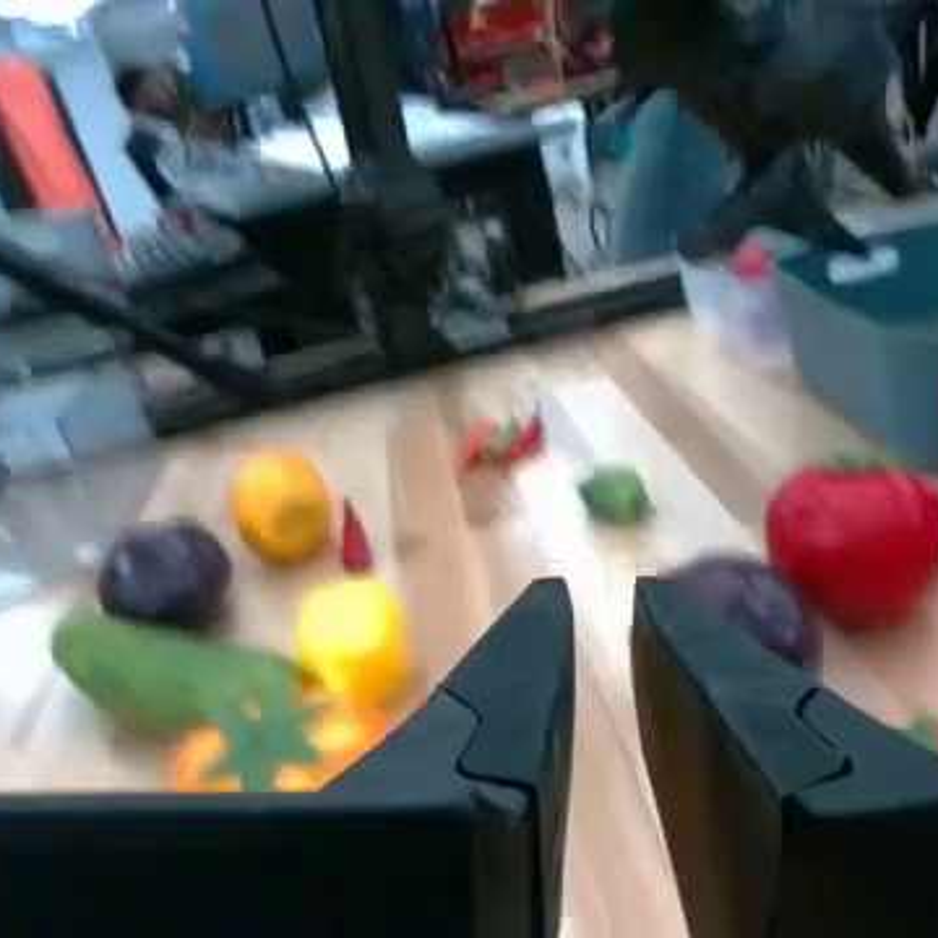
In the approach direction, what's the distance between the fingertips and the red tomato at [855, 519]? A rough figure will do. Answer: 189 mm
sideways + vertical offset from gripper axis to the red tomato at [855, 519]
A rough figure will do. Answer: 111 mm right, 69 mm down
